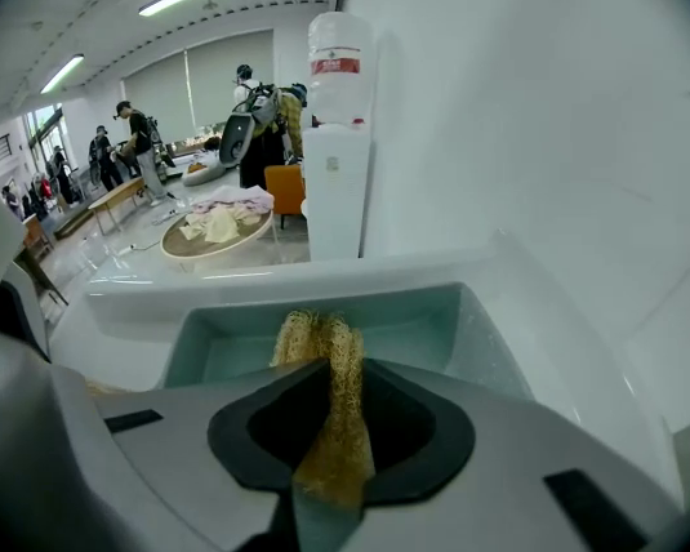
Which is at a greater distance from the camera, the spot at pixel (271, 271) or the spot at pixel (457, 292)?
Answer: The spot at pixel (271, 271).
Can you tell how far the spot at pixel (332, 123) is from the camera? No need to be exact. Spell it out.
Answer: Seventy centimetres.
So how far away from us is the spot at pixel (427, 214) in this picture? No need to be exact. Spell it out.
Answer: Forty centimetres.
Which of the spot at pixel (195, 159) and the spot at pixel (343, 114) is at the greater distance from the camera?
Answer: The spot at pixel (195, 159).
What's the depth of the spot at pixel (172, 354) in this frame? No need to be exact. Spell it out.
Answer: Nine centimetres.
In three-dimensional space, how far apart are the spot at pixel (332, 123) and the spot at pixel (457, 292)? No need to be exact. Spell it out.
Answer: Eighty-nine centimetres.
